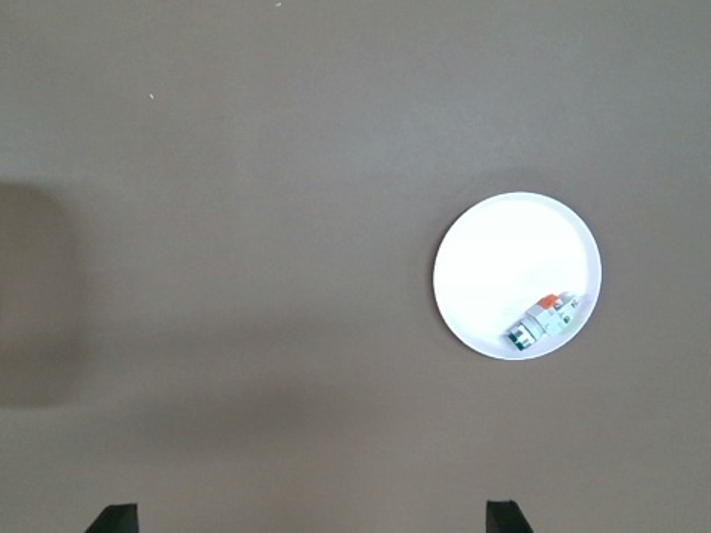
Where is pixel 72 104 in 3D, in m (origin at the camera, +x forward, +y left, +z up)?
(0.647, 0.309, 0.177)

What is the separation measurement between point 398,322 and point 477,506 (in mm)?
242

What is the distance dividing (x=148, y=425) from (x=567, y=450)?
0.492 meters

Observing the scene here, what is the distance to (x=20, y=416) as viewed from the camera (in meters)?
0.671

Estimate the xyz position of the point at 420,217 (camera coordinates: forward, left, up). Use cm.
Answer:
(65.9, -7.2, 5.3)

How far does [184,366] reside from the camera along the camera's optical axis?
669mm

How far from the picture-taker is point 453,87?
0.649 metres

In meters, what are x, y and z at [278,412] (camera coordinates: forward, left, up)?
(0.673, 0.089, -0.169)

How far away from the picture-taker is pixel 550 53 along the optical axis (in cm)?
64.7

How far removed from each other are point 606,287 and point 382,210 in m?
0.270

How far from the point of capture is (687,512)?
0.687 metres

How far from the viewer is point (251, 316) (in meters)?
0.665

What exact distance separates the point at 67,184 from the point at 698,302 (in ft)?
2.372

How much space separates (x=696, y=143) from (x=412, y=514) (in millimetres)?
530

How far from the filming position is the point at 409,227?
65.9 cm

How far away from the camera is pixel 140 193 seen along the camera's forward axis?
25.76 inches

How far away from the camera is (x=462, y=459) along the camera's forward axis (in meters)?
0.679

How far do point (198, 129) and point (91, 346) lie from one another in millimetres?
275
